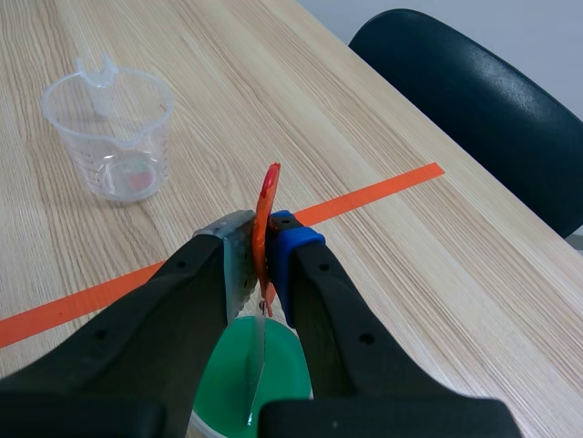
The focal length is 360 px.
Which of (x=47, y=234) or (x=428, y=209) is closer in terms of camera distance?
(x=47, y=234)

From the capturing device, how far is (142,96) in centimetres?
31.0

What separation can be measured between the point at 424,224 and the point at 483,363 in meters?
0.142

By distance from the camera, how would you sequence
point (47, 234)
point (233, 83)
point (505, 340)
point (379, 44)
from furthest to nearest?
1. point (379, 44)
2. point (233, 83)
3. point (505, 340)
4. point (47, 234)

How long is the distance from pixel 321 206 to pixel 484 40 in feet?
2.475

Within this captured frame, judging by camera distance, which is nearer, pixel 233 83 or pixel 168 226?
pixel 168 226

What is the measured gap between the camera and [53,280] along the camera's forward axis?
0.267m

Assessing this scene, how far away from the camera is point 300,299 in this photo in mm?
96

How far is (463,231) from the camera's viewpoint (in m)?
0.381

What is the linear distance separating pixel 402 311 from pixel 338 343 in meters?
0.264

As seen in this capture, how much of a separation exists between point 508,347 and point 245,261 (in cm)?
29.2

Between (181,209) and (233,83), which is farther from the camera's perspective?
(233,83)

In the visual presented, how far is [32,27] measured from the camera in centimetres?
45.4

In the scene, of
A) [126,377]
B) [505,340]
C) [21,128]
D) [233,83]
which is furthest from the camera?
[233,83]

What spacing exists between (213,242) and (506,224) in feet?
1.305

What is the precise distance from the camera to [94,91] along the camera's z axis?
0.980 feet

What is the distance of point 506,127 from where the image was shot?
1.532 feet

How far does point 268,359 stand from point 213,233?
16.9cm

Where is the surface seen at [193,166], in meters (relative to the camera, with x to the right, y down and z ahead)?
(-0.106, -0.052, 0.365)

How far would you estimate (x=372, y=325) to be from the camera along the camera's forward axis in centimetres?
6.9

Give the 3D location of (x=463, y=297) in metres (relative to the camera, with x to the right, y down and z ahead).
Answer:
(0.154, 0.074, 0.329)

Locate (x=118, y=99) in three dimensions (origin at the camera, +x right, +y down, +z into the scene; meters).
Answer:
(-0.157, -0.104, 0.312)

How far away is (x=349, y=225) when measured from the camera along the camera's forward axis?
0.355 metres
